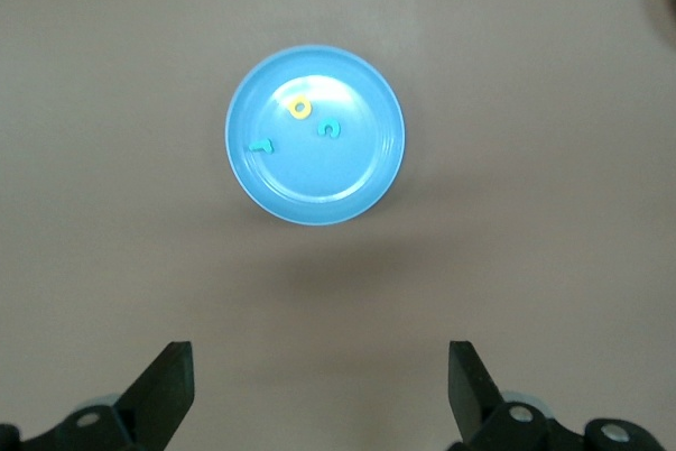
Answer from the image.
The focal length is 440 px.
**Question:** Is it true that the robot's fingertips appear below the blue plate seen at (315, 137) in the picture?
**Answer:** yes

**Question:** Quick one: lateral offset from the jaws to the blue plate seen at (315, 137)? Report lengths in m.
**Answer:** left 0.029m

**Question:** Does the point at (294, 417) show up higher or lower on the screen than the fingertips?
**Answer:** lower

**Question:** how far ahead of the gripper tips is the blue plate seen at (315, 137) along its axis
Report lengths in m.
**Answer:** approx. 0.342m

